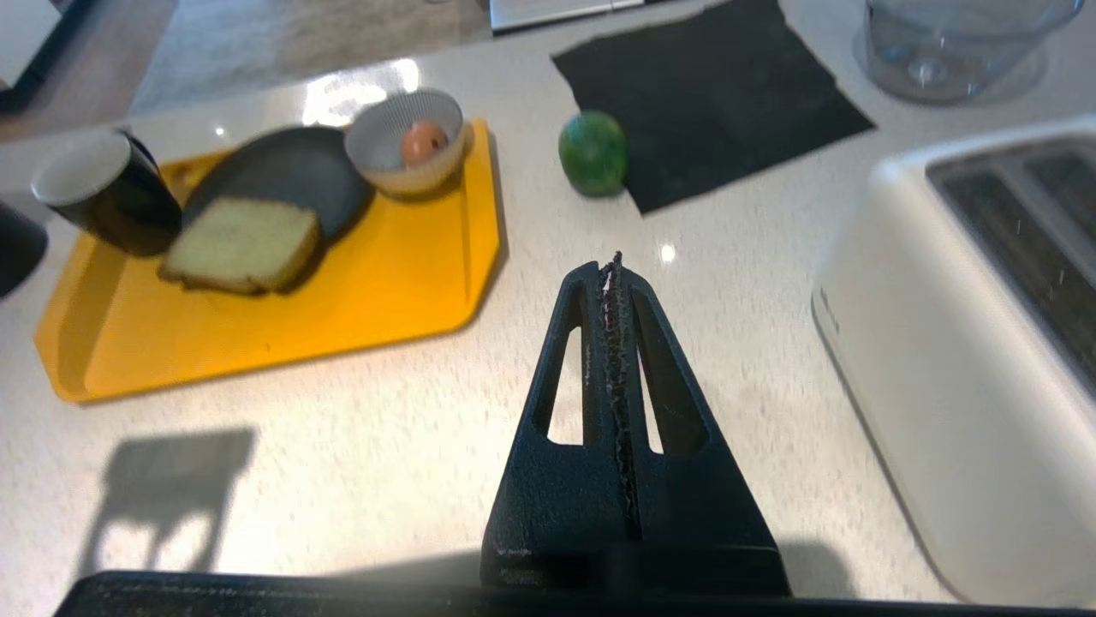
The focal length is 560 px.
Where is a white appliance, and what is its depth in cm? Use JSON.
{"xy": [953, 301], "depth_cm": 25.4}
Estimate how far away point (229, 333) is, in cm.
49.9
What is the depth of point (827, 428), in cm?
38.2
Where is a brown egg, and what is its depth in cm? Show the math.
Pixel: (424, 140)
Opposite edges: (403, 156), (440, 126)
Apparent span = sqrt((440 - 403)**2 + (156 - 126)**2) = 48 px
Real span ~ 4.5 cm
Depth = focal length * real span / apparent span = 560 * 4.5 / 48 = 52.5 cm
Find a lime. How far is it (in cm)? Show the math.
Pixel: (592, 138)
Opposite edges: (592, 111), (592, 195)
Apparent span = 195 - 111 = 84 px
Real span ~ 7.2 cm
Depth = focal length * real span / apparent span = 560 * 7.2 / 84 = 48.0 cm
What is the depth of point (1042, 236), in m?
0.249
